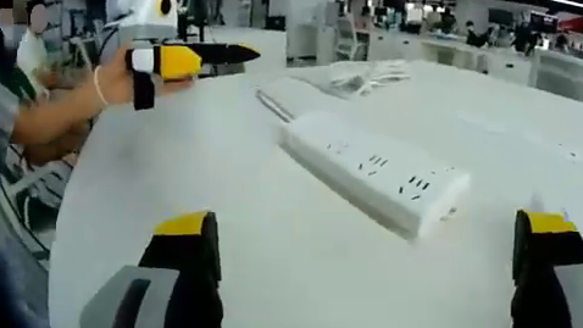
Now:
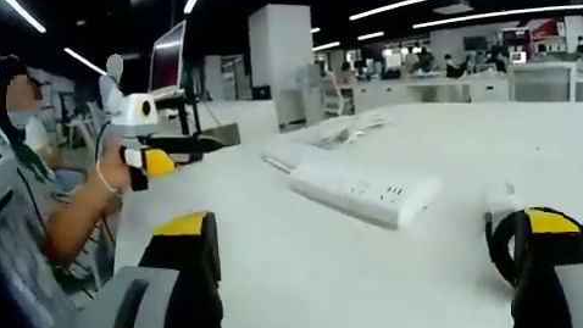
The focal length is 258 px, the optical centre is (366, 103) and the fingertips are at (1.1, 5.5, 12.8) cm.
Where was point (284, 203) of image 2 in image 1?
[278, 163]
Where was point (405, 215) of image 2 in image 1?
[428, 220]
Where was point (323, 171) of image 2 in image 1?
[328, 129]
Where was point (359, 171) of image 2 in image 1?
[371, 137]
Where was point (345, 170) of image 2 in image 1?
[355, 132]
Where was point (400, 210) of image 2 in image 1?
[424, 214]
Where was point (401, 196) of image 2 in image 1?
[427, 195]
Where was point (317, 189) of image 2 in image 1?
[318, 154]
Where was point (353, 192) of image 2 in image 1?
[361, 170]
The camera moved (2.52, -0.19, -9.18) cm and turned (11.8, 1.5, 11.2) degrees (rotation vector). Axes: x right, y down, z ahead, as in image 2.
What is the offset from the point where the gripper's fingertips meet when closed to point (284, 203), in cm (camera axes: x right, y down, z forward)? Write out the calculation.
In image 1: (278, 163)
Lens distortion: too large to triangulate
Estimated depth ≈ 33.6 cm
Right of the camera ≈ -11.7 cm
Down from the camera ≈ 14.2 cm
Offset = (right, down, depth) - fingertips = (-11.7, 14.2, 33.6) - (1.1, 5.5, 12.8) = (-12.8, 8.7, 20.8) cm
Would the fingertips close on that exact spot? no
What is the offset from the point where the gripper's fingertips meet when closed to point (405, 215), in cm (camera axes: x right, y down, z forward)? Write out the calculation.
In image 1: (428, 220)
Lens distortion: large, but it mostly cancels out here
Corrected for the turn = (428, 220) rotated by (-11.8, -1.5, -11.2) degrees = (457, 274)
Disparity in y = 274 - 215 = 59 px
Pixels from centre = 274 - 103 = 171 px
Depth = (focal length × move down - pixels from centre × move ahead) / disparity = (258 × (-0.19) - 171 × (-9.18)) / 59 = (-49.02 - (-1569.78)) / 59 = 1520.76 / 59 = 25.8 cm
Right of the camera ≈ 4.2 cm
Down from the camera ≈ 12.0 cm
Offset = (right, down, depth) - fingertips = (4.2, 12.0, 25.8) - (1.1, 5.5, 12.8) = (3.1, 6.5, 13.0) cm
Would the fingertips close on that exact spot? no
